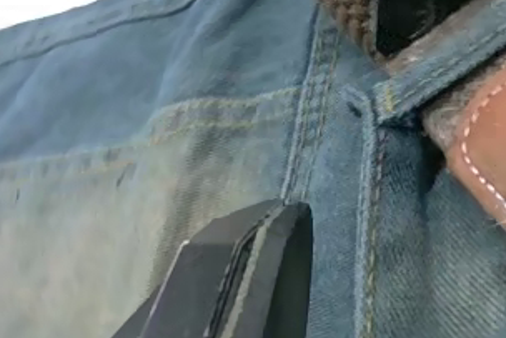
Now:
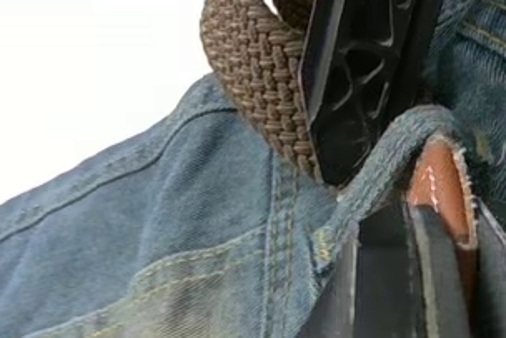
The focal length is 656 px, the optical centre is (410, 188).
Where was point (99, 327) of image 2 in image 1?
[108, 161]
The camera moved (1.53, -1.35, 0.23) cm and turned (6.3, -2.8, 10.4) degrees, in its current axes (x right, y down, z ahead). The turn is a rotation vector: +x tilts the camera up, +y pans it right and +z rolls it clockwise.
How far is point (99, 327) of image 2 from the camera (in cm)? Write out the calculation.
Same point in image 1: (108, 161)
Lens distortion: small
Corrected for the turn = (108, 161) rotated by (-6.3, 2.8, -10.4) degrees = (151, 284)
Parallax in x = 151 - 99 = 52 px
Pixels from centre = 151 - 410 = -259 px
Depth = (focal length * move right - pixels from centre * move ahead) / parallax = (656 * 1.53 - (-259) * 0.23) / 52 = (1003.68 - (-59.57)) / 52 = 1063.25 / 52 = 20.4 cm
